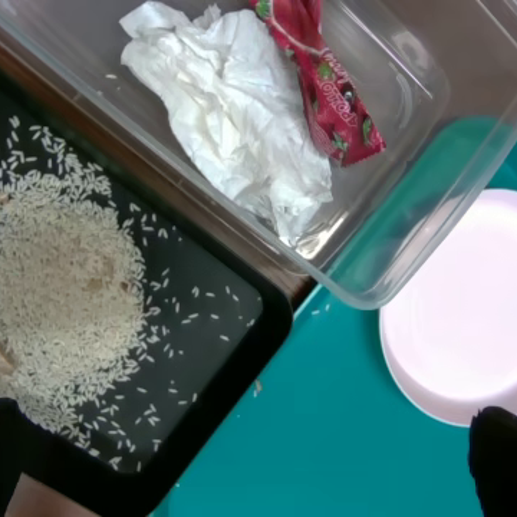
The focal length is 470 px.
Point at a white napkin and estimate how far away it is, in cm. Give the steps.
Pixel: (211, 63)
Endpoints: (184, 147), (294, 69)
Size in the image = sqrt((294 - 184)**2 + (147 - 69)**2) = 135 px
Physical size ~ 8.7 cm
Depth = focal length * physical size / size in the image = 470 * 8.7 / 135 = 30.3 cm
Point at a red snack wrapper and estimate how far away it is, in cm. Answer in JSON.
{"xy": [349, 141], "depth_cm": 28.8}
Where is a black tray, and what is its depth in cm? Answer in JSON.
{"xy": [214, 371], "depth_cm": 34.2}
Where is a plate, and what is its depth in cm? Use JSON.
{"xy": [483, 323], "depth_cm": 37.9}
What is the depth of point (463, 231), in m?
0.365
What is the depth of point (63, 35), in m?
0.296
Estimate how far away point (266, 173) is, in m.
0.300
